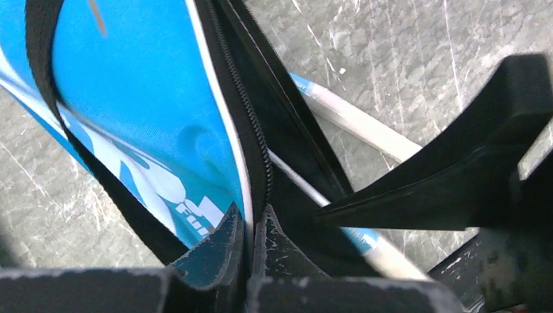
Distance, the spot at pixel (364, 51) to the spot at pixel (535, 136)? Report lengths in millimetres. Leave out the unit.
=> 309
If you measured straight from the spot at pixel (271, 3) to the spot at pixel (354, 265) with a ruler, what would you get? Report lengths in millimetres. Leave out the unit.
=> 272
Work out how far the spot at pixel (313, 98) is from the spot at pixel (482, 211). Report lengths in millimetres. Leave out the unit.
=> 230
